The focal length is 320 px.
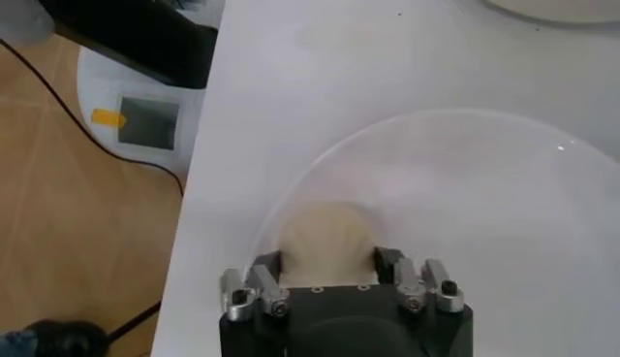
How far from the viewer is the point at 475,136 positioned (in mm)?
234

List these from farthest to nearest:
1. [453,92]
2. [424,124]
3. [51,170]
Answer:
[51,170] > [453,92] > [424,124]

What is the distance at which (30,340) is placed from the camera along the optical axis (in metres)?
0.953

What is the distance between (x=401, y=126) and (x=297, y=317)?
0.516ft

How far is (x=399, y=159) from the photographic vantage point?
9.48 inches

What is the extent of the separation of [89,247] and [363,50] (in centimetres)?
116.2

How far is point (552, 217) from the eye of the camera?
0.232 m

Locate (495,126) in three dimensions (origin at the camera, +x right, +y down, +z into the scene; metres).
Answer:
(0.134, -0.042, 0.231)

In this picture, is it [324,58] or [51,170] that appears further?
[51,170]

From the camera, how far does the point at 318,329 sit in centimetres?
13.2

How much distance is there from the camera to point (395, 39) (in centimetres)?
26.9

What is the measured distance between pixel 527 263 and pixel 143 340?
1.115m

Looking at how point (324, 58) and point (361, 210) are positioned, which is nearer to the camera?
point (361, 210)

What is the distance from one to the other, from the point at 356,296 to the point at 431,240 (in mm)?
112

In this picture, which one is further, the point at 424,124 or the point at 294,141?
the point at 294,141

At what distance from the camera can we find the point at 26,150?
3.663 ft

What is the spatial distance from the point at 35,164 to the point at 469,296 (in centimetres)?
140.3

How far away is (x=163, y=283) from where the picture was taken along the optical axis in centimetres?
102.3

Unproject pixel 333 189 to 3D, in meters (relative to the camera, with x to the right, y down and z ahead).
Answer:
(0.016, 0.004, 0.239)

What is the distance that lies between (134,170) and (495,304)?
111.6cm

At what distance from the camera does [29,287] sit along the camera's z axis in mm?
1062

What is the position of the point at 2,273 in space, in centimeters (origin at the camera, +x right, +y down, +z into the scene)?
(-105.1, 30.0, 107.4)

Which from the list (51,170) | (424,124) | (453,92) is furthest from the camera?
(51,170)
